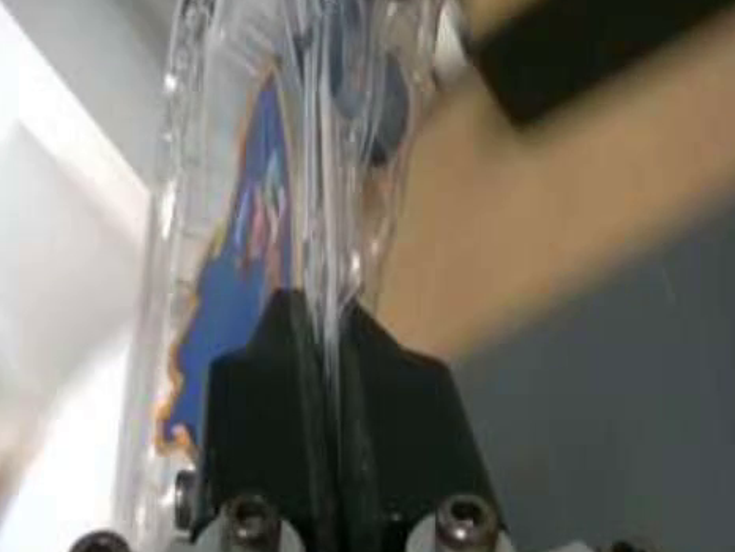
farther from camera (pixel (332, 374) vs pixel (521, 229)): pixel (521, 229)
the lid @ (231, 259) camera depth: 6.2 inches
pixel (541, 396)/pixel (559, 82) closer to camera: pixel (541, 396)
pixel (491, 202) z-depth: 18.7 inches
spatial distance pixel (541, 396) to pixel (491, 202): 5.1 inches
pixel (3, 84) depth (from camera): 24.7 inches
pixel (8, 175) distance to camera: 24.7 inches
